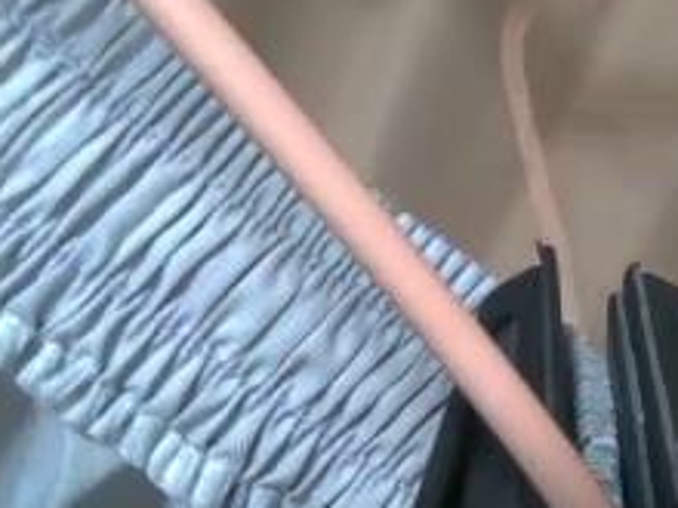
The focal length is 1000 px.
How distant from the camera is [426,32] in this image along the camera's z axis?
685 mm

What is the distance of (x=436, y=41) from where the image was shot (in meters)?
0.69

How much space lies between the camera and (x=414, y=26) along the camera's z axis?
2.263 ft

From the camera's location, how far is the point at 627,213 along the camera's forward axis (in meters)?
0.66

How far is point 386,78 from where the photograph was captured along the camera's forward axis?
719mm

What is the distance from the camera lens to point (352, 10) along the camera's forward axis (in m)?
0.72

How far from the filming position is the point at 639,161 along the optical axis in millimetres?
639

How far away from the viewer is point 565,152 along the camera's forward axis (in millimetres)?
682
